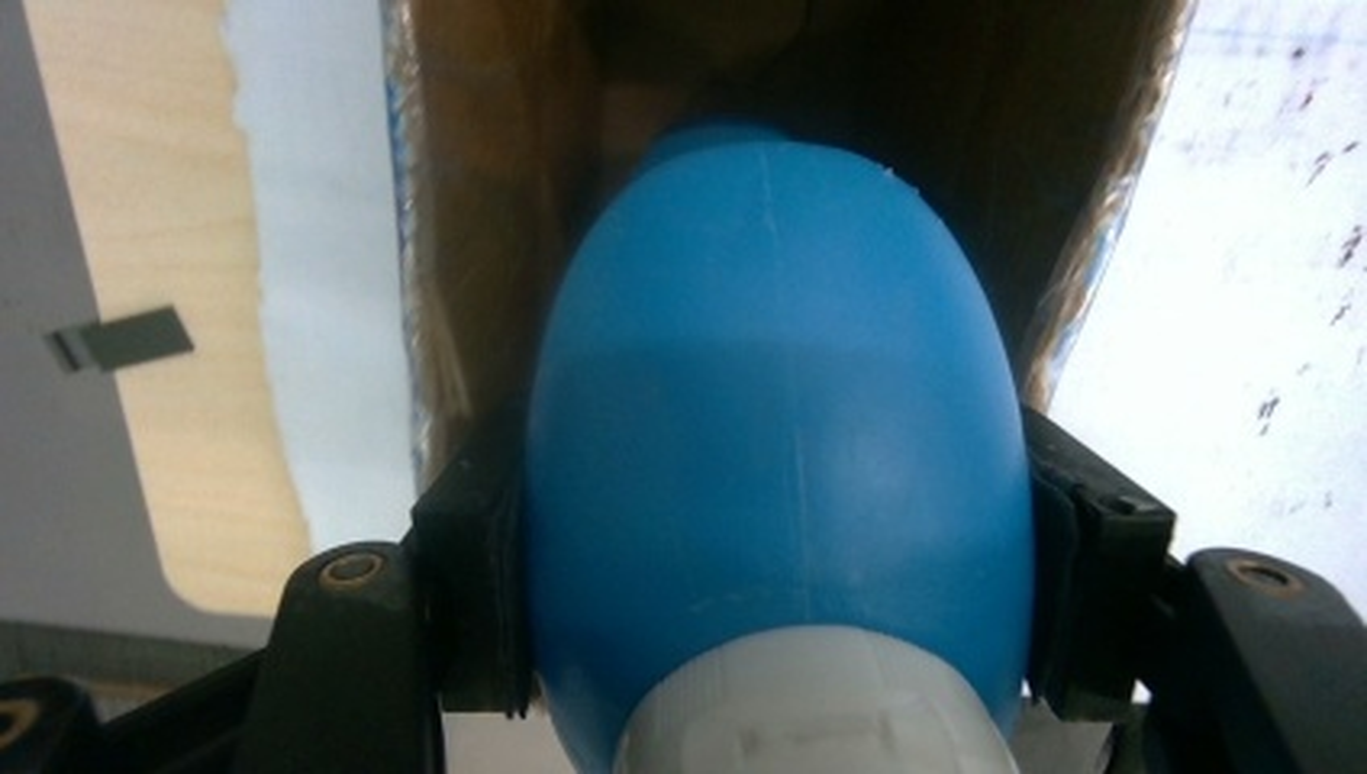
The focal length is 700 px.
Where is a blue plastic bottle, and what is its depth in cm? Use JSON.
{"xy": [775, 446], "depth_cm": 6.8}
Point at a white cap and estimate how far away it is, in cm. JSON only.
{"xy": [810, 701], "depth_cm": 5.5}
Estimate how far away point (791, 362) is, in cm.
7.1
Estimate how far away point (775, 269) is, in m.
0.074
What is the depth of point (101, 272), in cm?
29.3
